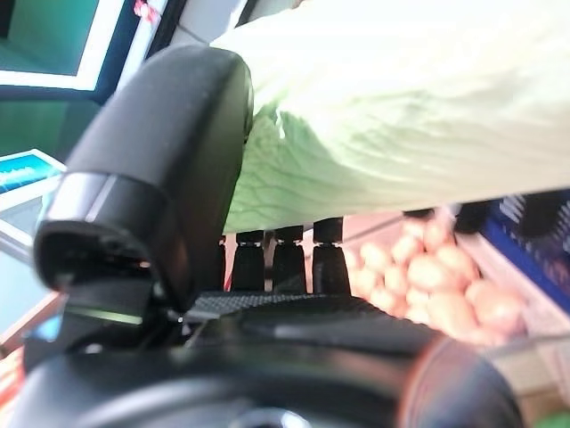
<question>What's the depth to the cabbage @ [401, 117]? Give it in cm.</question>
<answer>8.9</answer>
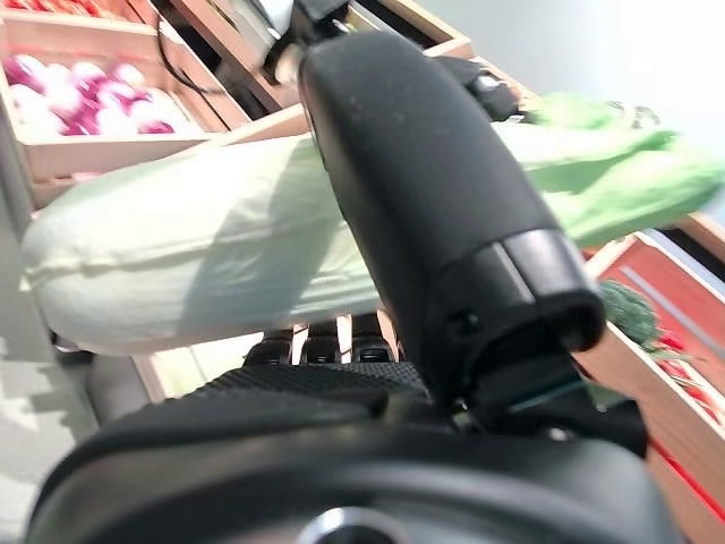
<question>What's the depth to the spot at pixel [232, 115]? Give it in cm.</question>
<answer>68.0</answer>
